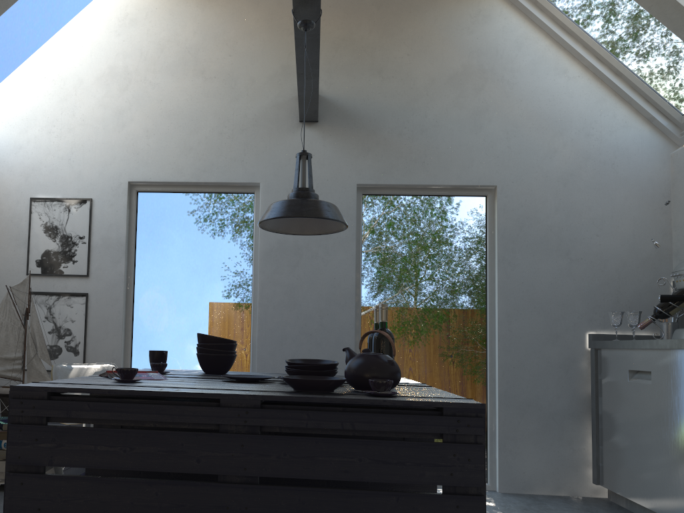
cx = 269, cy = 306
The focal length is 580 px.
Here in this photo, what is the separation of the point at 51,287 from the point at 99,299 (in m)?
0.38

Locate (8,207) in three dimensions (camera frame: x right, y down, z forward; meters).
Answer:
(-1.95, -0.74, 4.37)

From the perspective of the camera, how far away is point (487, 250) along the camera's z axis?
416 cm

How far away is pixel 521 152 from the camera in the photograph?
4.12m

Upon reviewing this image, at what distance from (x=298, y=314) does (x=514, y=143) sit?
1959 millimetres

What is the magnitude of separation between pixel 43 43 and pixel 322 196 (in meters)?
9.95

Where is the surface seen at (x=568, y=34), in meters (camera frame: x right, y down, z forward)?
(2.11, -1.90, 4.09)

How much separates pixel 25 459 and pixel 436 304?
3077 millimetres

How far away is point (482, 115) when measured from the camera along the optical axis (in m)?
4.16

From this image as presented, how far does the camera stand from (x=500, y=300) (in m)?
4.06

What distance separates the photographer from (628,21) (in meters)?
3.69

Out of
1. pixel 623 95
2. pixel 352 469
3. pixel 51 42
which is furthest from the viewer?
pixel 51 42

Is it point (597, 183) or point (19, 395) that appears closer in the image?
point (19, 395)

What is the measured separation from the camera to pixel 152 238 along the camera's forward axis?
14.3 feet

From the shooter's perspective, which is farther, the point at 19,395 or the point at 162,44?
the point at 162,44

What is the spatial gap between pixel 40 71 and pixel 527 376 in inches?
164

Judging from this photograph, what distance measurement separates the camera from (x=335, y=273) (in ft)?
13.6

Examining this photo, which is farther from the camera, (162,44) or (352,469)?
(162,44)

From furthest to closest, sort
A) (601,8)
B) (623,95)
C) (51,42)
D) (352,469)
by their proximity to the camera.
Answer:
(51,42)
(623,95)
(601,8)
(352,469)

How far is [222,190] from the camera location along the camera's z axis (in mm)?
4316

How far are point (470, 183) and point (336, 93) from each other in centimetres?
115

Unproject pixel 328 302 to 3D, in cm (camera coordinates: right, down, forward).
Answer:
(42, -2, 415)

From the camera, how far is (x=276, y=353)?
163 inches
